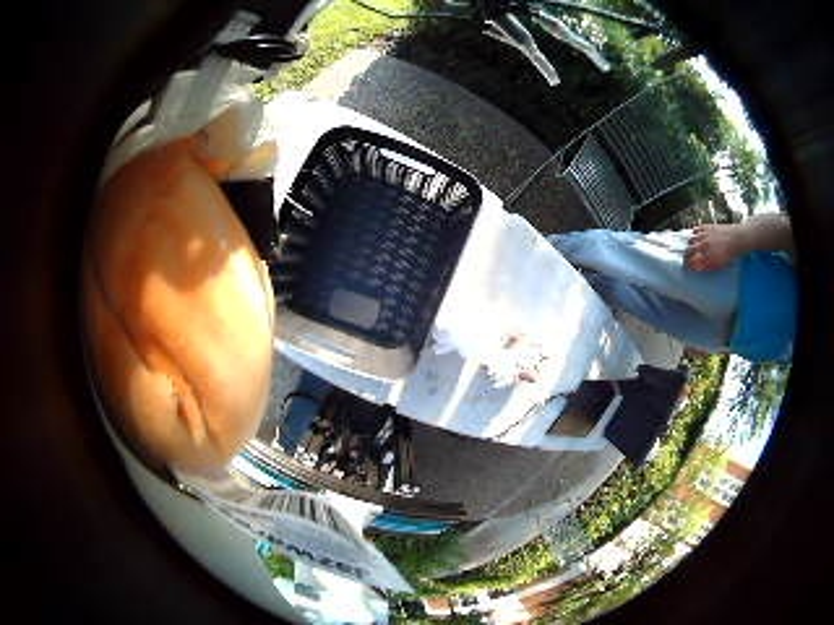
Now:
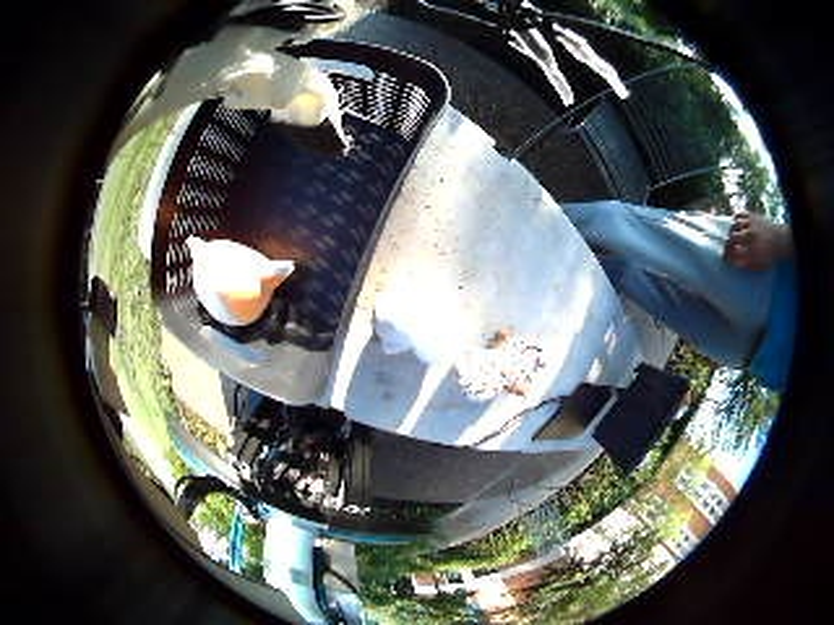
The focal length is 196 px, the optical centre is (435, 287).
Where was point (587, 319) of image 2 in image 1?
[581, 326]
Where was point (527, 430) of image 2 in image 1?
[542, 424]
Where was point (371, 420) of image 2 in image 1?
[418, 413]
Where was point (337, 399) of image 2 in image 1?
[394, 395]
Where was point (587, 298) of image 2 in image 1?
[579, 310]
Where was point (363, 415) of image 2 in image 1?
[413, 407]
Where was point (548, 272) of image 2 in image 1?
[545, 292]
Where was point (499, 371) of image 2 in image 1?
[514, 363]
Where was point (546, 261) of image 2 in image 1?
[543, 285]
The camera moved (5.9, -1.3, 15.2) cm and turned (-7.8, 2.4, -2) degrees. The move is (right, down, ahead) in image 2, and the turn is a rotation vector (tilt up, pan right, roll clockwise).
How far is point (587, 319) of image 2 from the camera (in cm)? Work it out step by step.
Match in image 1: (581, 326)
Lens distortion: too large to triangulate
Depth by eye ~ 41.9 cm
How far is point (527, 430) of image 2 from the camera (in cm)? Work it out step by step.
Match in image 1: (542, 424)
Lens distortion: too large to triangulate
Depth by eye ~ 47.7 cm
